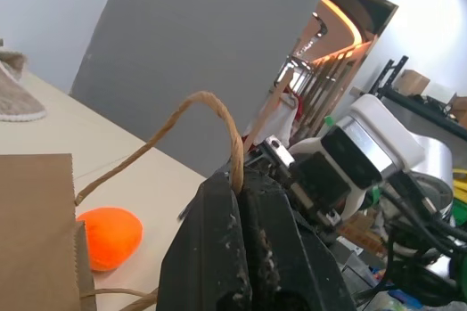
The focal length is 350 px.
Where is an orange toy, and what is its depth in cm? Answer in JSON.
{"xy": [113, 229], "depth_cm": 34.9}
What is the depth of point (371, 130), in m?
0.204
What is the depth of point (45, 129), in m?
0.555
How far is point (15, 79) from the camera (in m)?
0.655
